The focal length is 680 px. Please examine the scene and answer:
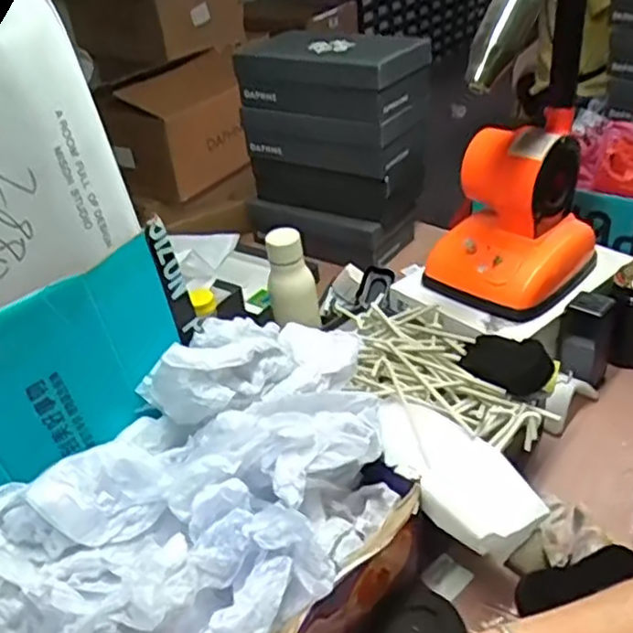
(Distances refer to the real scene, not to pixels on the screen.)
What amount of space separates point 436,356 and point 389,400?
85 millimetres

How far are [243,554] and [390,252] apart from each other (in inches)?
32.81

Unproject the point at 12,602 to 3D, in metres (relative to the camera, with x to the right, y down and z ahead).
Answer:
(-0.259, 0.244, 0.577)

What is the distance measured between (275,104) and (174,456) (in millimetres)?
682

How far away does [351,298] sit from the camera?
3.548ft

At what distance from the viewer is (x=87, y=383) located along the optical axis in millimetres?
670

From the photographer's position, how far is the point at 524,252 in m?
0.93

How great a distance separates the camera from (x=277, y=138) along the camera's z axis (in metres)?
1.18

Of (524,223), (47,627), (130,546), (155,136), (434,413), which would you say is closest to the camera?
(47,627)

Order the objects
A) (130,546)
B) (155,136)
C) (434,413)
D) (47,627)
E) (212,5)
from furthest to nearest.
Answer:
(212,5), (155,136), (434,413), (130,546), (47,627)

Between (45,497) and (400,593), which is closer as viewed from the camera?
(45,497)

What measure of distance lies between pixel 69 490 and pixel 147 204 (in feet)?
5.97

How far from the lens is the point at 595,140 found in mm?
1169

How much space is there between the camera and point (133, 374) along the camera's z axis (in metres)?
0.71

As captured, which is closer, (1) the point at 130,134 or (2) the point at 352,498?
(2) the point at 352,498

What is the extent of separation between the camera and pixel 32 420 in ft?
2.11

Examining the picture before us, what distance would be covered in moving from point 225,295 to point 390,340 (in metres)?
0.33

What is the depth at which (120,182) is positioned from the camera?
0.63 metres

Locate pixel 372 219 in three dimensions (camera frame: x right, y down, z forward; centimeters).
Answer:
(9.9, -17.1, 119.0)

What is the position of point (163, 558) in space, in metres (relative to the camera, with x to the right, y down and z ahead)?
(-0.121, 0.192, 0.536)

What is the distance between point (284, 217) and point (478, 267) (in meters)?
0.47

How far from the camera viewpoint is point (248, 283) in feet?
4.11
